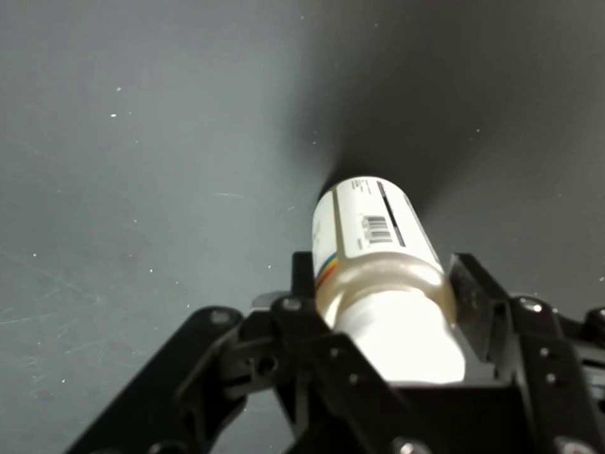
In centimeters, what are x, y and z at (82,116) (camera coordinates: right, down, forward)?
(-10.8, -5.4, 22.8)

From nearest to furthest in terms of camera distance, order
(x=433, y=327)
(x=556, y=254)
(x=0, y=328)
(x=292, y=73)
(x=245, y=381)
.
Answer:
(x=245, y=381), (x=433, y=327), (x=292, y=73), (x=556, y=254), (x=0, y=328)

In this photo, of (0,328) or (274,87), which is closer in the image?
(274,87)

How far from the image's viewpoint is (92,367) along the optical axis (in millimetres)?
288

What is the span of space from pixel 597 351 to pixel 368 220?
8.8 centimetres

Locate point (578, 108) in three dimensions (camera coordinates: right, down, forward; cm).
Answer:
(12.8, -5.5, 21.6)

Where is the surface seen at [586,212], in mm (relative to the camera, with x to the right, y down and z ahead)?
(144, -7, 236)

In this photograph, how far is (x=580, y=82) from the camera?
0.693 feet

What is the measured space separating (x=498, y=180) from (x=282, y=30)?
12.7 cm

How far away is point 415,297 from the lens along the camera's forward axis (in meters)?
0.146

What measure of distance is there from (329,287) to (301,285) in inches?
0.64

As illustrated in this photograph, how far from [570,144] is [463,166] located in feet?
0.166

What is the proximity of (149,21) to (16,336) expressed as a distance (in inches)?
8.05

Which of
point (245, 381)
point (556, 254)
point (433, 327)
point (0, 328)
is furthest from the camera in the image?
point (0, 328)

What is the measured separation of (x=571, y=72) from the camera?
0.210 meters

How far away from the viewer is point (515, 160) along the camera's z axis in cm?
22.7

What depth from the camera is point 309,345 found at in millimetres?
99

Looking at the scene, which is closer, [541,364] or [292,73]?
[541,364]

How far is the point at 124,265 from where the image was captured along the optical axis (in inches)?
10.20

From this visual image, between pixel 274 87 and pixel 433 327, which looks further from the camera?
pixel 274 87

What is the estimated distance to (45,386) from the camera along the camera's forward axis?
296mm

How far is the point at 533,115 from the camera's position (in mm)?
218

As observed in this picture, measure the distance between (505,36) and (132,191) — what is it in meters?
0.193
